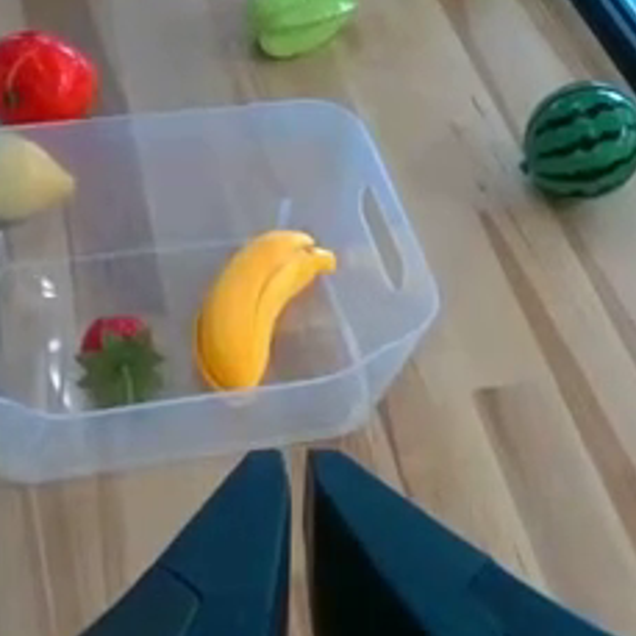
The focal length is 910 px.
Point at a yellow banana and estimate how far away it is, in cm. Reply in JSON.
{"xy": [259, 304], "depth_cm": 40.9}
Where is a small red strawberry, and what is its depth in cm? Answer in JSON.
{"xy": [120, 359], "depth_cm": 41.2}
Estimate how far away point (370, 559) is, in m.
0.076
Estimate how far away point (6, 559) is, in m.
0.365
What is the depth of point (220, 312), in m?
0.407
